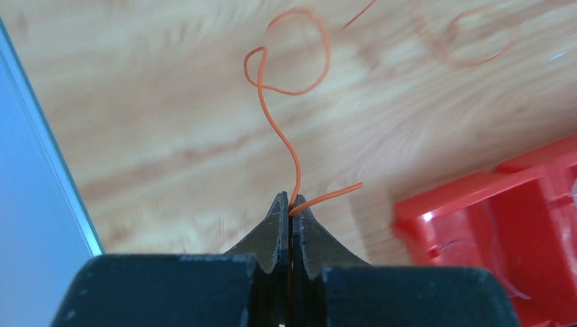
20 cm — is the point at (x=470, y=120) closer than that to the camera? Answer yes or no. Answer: no
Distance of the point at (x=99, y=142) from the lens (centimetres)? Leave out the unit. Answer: 29.0
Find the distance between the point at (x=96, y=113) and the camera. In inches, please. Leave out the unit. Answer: 11.4
